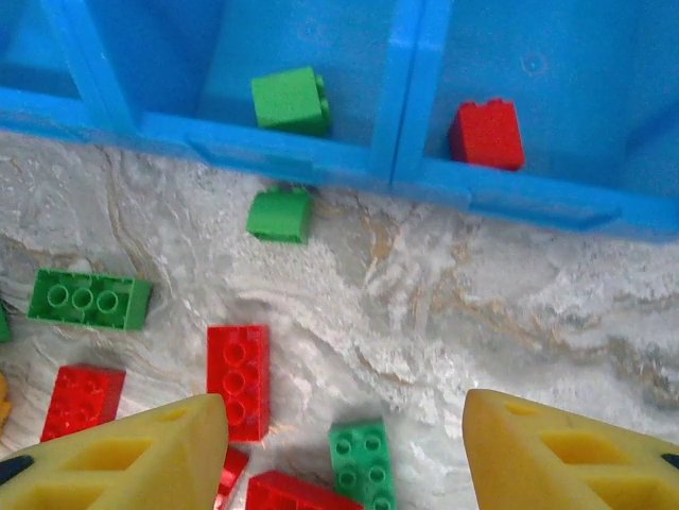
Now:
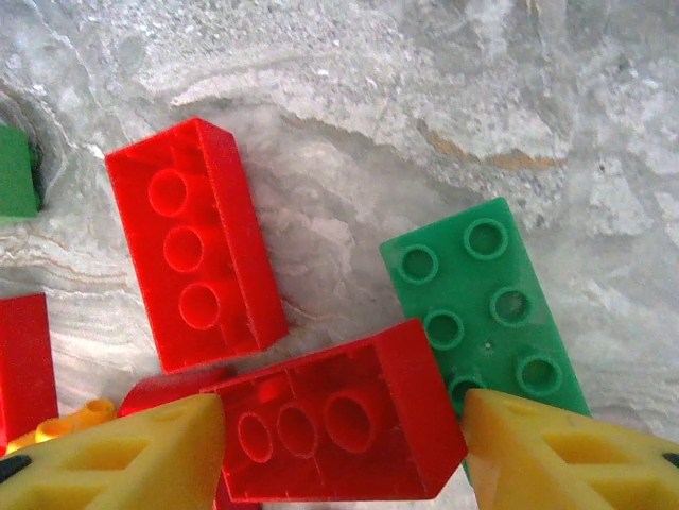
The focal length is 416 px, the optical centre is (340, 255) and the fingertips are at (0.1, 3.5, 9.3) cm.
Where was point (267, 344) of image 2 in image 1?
[261, 438]
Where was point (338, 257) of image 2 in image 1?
[302, 399]
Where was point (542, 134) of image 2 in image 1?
[406, 370]
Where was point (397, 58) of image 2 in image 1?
[354, 315]
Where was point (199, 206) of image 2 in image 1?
[248, 365]
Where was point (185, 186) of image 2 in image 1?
[243, 353]
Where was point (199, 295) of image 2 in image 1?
[235, 406]
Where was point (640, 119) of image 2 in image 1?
[444, 376]
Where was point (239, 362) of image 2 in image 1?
[248, 448]
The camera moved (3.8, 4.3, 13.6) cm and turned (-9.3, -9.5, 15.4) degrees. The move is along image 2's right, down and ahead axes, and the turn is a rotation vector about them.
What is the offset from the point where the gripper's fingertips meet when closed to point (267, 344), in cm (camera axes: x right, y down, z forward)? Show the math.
In image 1: (261, 438)
Lens distortion: small
Corrected for the turn = (261, 438) rotated by (9.3, 9.5, -15.4) degrees = (372, 366)
Parallax in x = 372 − 267 = 105 px
Pixels from centre = 372 − 340 = 32 px
Depth = (focal length × move right − pixels from centre × move ahead) / parallax = (416 × 3.8 − 32 × 13.6) / 105 = (1580.8 − 435.2) / 105 = 1145.6 / 105 = 10.9 cm
Right of the camera = (x − centre x) × depth / focal length = (267 − 340) × 10.9 / 416 = -1.9 cm
Down from the camera = (y − centre y) × depth / focal length = (344 − 255) × 10.9 / 416 = 2.3 cm
From the fingertips = (right, down, depth) − fingertips = (-1.9, 2.3, 10.9) − (0.1, 3.5, 9.3) = (-2.0, -1.2, 1.6) cm
Between the fingers? no
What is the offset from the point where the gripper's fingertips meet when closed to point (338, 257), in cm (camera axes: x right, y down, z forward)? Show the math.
In image 1: (302, 399)
Lens distortion: small
Corrected for the turn = (302, 399) rotated by (9.3, 9.5, -15.4) degrees = (400, 324)
Parallax in y = 324 − 257 = 67 px
Pixels from centre = 324 − 255 = 69 px
Depth = (focal length × move down − pixels from centre × move ahead) / parallax = (416 × 4.3 − 69 × 13.6) / 67 = (1788.8 − 938.4) / 67 = 850.4 / 67 = 12.7 cm
Right of the camera = (x − centre x) × depth / focal length = (338 − 340) × 12.7 / 416 = -0.1 cm
Down from the camera = (y − centre y) × depth / focal length = (257 − 255) × 12.7 / 416 = 0.1 cm
From the fingertips = (right, down, depth) − fingertips = (-0.1, 0.1, 12.7) − (0.1, 3.5, 9.3) = (-0.2, -3.4, 3.4) cm
Between the fingers? no
